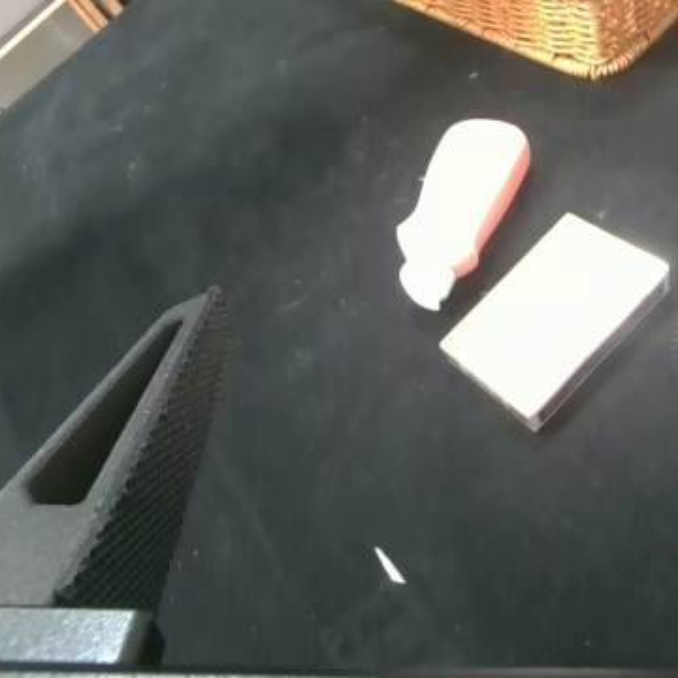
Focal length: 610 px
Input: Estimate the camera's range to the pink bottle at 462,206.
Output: 0.328m
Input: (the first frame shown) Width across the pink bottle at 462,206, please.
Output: 0.048m
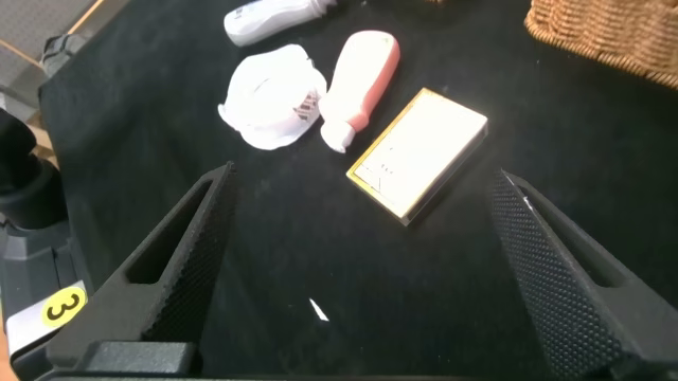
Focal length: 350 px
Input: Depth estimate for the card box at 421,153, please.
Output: 0.255m
